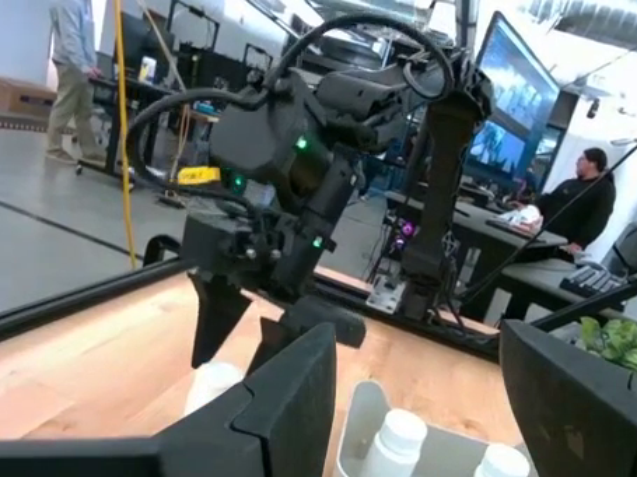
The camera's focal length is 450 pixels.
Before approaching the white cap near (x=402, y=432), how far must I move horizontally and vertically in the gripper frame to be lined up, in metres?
It's 0.012m to the right and 0.201m down.
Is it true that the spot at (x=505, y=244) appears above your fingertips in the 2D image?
Yes.
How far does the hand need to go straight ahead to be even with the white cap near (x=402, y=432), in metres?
0.196m from the fingertips.
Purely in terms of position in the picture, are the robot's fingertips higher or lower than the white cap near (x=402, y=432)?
The robot's fingertips are higher in the picture.
